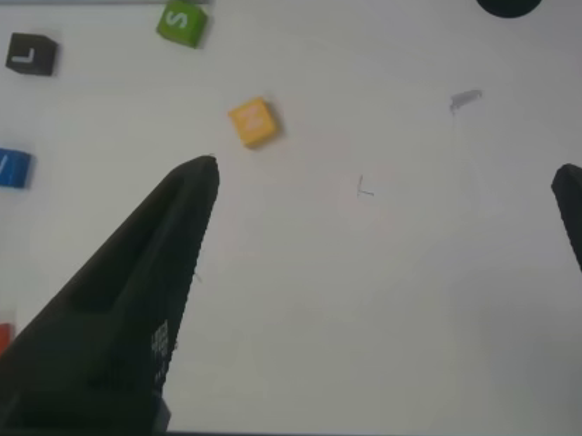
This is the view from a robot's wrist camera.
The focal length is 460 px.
1. Given the yellow tile located at [250, 117], is the block located at [33, 48] left or right of it in the image?
left
2. The block located at [33, 48] stays put; if you carried the green tile located at [182, 21] there, would you move it right or left across the image?
left
3. Is the green tile located at [182, 21] too wide for the jaws at an opening of 1 centimetre? (yes/no)
Yes
4. As seen in the frame, should the block located at [33, 48] be carried up or down to reach the yellow tile located at [250, 117]?
down
5. Quick one: the yellow tile located at [250, 117] narrower than 4.6 centimetres? (yes/no)
Yes
6. If the robot picked up the green tile located at [182, 21] and carried it over to the yellow tile located at [250, 117], would it move up or down in the image?
down
